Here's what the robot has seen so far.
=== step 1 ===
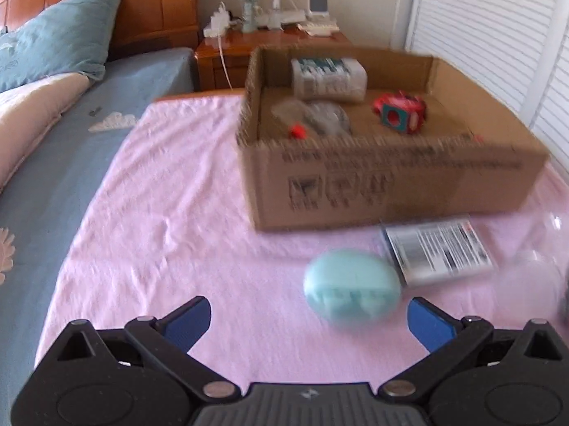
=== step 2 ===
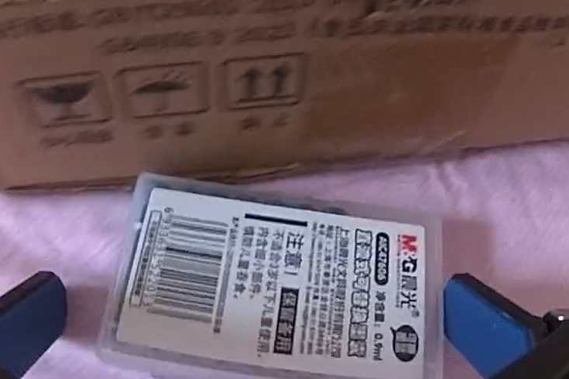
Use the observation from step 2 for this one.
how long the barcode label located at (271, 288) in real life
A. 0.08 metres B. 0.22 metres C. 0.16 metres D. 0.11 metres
A
